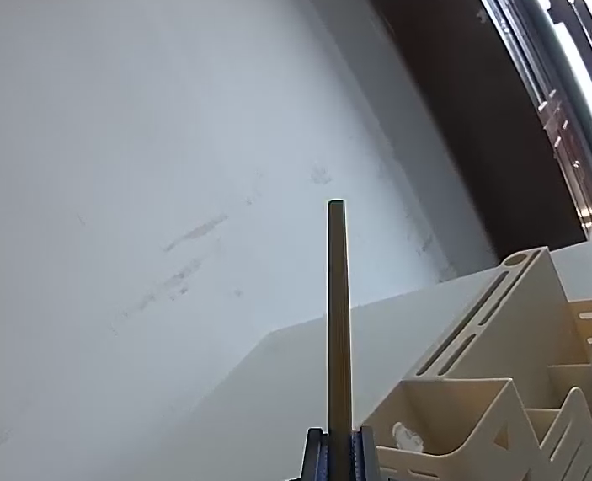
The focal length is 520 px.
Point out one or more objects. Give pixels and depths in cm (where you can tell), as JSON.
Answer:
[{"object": "holder", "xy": [527, 423], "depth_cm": 24.3}, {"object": "light bamboo chopstick", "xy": [338, 322]}]

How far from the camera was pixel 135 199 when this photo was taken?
1087 mm

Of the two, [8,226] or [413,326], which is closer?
[413,326]

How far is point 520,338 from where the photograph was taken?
305 mm

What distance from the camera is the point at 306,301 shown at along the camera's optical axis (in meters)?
1.358

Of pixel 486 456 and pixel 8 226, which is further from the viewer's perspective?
pixel 8 226

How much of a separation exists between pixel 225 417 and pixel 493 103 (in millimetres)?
1792

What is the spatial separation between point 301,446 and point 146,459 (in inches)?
14.04

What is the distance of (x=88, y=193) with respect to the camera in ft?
3.309

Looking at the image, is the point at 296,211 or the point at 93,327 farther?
the point at 296,211

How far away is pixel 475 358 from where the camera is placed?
281mm

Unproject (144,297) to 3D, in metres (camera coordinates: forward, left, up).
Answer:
(1.037, 0.313, -0.110)

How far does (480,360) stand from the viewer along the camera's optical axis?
0.281 metres

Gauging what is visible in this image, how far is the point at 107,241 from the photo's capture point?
3.317 feet

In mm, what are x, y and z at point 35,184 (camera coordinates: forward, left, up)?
(931, 511, 125)

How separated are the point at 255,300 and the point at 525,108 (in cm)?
145.8

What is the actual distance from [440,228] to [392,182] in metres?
0.317

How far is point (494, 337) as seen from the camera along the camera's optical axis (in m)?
0.293
